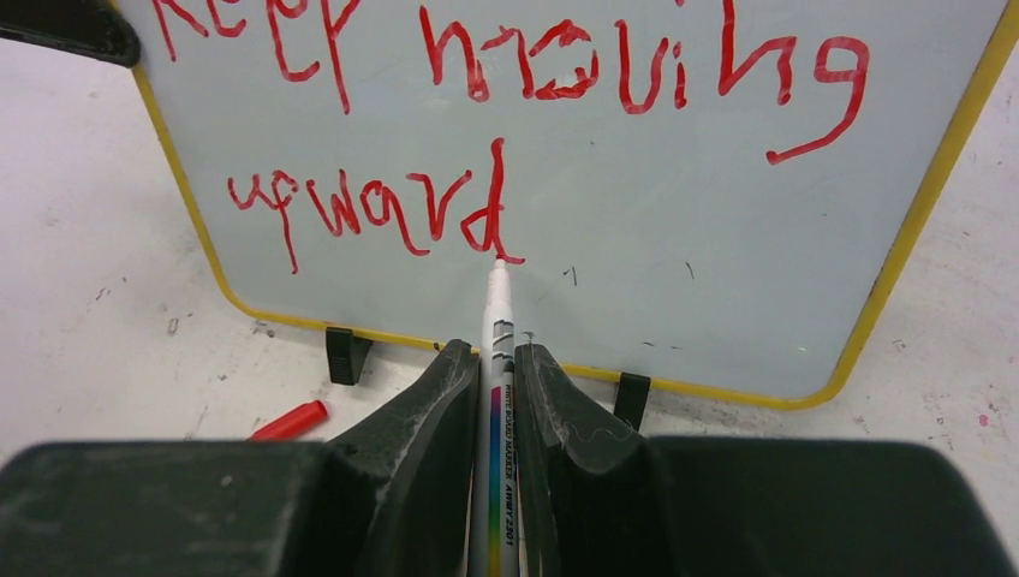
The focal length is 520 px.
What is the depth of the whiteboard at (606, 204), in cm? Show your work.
Real span ≈ 29.6 cm
Edges: (188, 204), (933, 204)
Span in pixels = 933 − 188 = 745 px
Depth = focal length × real span ÷ span in pixels = 520 × 29.6 ÷ 745 = 20.7 cm
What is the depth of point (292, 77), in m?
0.19
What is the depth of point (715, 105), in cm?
16.1
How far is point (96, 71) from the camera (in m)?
0.43
